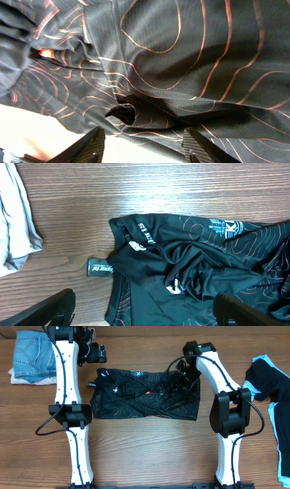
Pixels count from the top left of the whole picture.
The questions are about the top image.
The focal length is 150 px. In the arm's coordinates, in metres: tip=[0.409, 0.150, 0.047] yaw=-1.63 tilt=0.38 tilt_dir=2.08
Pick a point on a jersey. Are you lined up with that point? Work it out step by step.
Jersey: pixel (182, 59)
Where the gripper would land: (157, 99)
Gap right in the image ≈ 0.013 m
Gap up in the image ≈ 0.037 m
Image right, in the arm's axes = (cos(yaw), sin(yaw)) = (cos(-1.63), sin(-1.63)) = (-0.059, -0.998)
Image up, in the arm's axes = (-sin(yaw), cos(yaw)) = (0.998, -0.059)
Move = gap right × image right + gap up × image up = 0.013 × (-0.059, -0.998) + 0.037 × (0.998, -0.059) = (0.036, -0.015) m
Goal = tip + move = (0.409, 0.150) + (0.036, -0.015) = (0.445, 0.135) m
Length of the move = √(0.036² + (-0.015)²) = 0.039 m
Lined up (within 0.02 m)? 0.039 ≥ 0.02, so no
